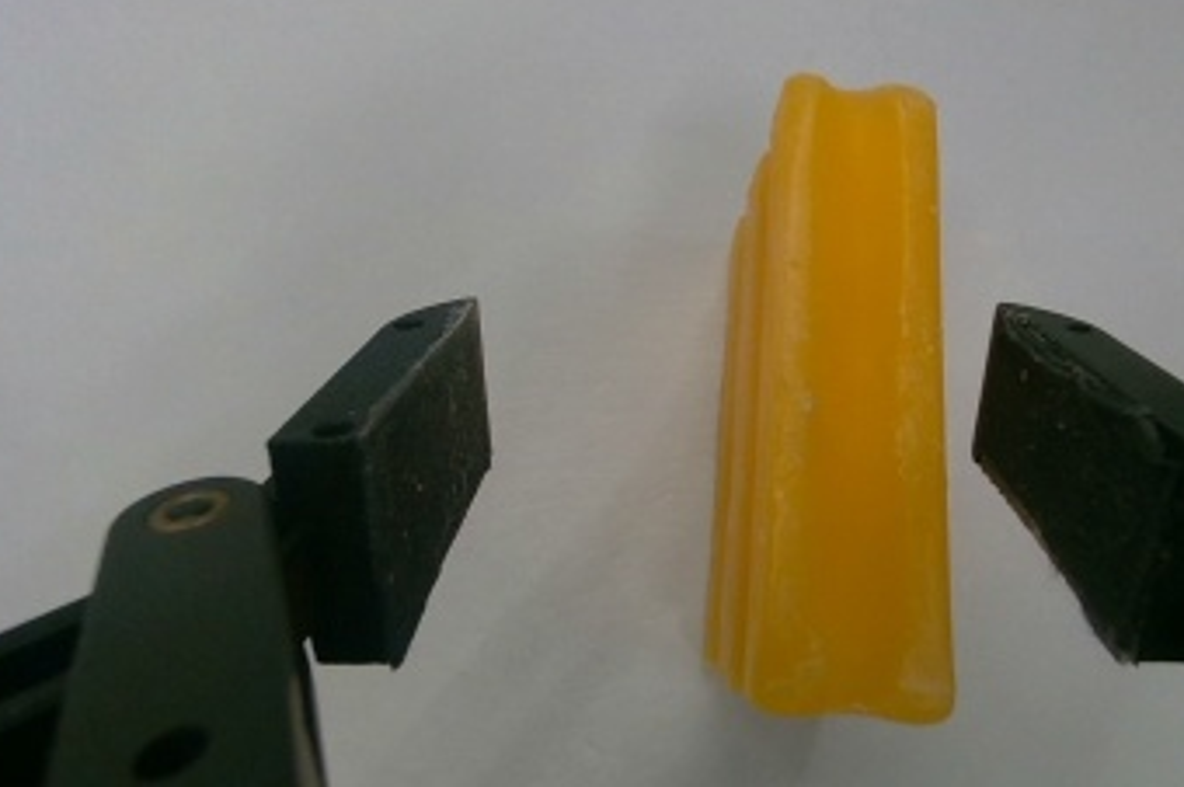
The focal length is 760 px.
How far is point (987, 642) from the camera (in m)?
0.177
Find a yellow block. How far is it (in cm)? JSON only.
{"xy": [827, 618], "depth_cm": 11.1}
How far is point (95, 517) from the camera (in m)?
0.171
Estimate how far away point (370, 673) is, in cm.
16.5
